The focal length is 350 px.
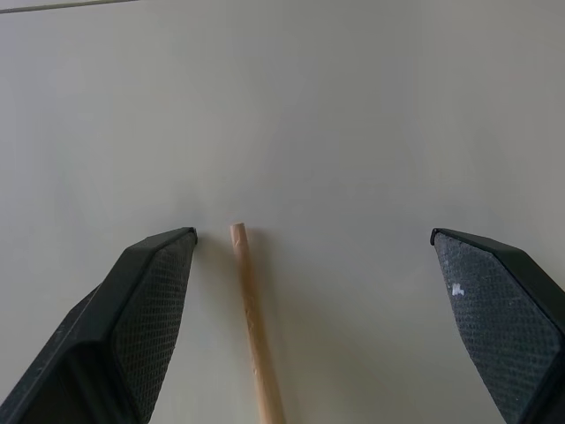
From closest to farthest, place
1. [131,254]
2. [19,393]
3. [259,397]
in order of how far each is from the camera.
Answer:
1. [19,393]
2. [131,254]
3. [259,397]

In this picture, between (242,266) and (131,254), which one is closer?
(131,254)

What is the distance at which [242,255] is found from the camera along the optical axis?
0.364 ft

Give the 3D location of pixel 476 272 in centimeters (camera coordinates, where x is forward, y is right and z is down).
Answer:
(8.1, 4.5, 1.4)

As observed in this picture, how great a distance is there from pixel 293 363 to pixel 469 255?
0.197 feet

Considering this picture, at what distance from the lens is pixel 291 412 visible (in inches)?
4.11

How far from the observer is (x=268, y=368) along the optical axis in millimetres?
106

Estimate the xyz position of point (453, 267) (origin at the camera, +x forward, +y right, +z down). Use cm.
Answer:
(9.3, 4.6, 1.5)

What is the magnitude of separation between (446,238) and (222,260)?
0.222ft

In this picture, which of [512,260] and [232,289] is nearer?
[512,260]

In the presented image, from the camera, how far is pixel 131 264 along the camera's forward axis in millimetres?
70

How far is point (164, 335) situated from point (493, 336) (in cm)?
7.1

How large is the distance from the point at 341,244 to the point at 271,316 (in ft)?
0.106

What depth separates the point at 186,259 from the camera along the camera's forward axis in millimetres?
93

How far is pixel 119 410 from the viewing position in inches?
2.43

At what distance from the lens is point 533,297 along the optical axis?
0.062 meters

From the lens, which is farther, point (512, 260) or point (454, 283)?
point (454, 283)

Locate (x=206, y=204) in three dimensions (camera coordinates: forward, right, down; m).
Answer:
(0.114, -0.025, -0.002)

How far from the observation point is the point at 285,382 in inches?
4.16

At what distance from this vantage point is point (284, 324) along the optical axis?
0.109 m

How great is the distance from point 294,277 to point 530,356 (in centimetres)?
6.5

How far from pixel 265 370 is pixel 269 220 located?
4.7 centimetres

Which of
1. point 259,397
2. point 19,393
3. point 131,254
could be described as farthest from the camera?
point 259,397
